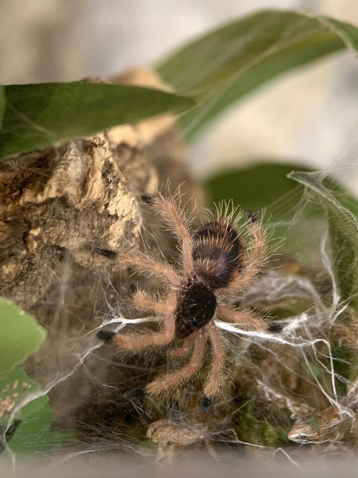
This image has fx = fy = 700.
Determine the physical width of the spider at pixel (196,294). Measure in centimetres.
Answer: Roughly 2.0 cm.
